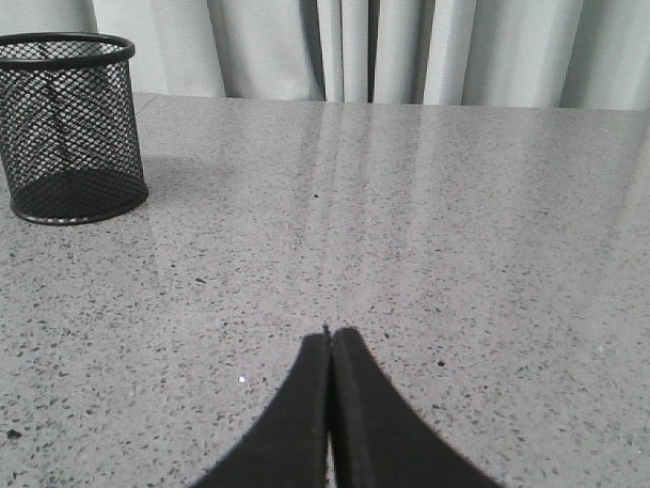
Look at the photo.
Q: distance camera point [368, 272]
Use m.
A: 0.278 m
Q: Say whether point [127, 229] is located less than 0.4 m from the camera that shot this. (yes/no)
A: Yes
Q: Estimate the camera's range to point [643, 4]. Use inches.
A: 20.9 in
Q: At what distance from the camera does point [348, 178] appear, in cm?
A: 39.0 cm
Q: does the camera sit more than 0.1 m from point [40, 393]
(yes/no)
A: Yes
